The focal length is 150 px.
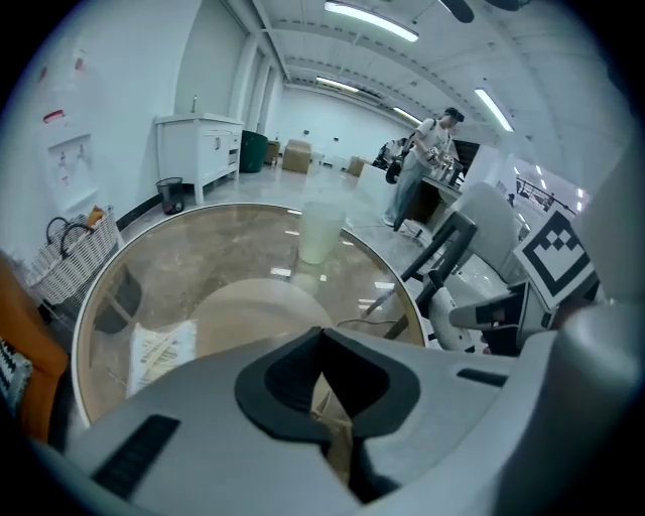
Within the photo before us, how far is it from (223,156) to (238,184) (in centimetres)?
45.4

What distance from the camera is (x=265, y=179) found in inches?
83.98

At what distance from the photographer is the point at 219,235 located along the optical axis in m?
0.38

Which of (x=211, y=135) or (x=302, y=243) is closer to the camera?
(x=302, y=243)

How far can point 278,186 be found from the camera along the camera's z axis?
6.516 feet

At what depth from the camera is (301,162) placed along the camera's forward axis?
300.4 centimetres

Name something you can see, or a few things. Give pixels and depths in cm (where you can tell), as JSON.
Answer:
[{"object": "cup", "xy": [320, 231], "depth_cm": 24.0}, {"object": "person", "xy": [424, 166], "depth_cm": 136.1}, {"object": "packet", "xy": [159, 351]}, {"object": "white cabinet", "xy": [197, 151], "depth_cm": 88.5}]

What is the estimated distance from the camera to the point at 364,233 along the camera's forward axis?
59.31 inches

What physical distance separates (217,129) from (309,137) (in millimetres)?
4733

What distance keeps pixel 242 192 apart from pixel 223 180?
57.1 cm

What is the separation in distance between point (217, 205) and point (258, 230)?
0.14 metres

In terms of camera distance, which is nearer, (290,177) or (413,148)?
(413,148)

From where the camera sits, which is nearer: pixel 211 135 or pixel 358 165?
pixel 211 135

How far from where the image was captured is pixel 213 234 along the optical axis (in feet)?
1.20

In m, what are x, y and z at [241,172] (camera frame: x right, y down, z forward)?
(-1.317, -1.372, 2.196)

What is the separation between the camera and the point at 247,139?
1811mm

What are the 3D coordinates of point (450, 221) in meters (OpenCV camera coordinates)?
(0.343, -0.088, 0.323)

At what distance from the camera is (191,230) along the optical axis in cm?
31.4
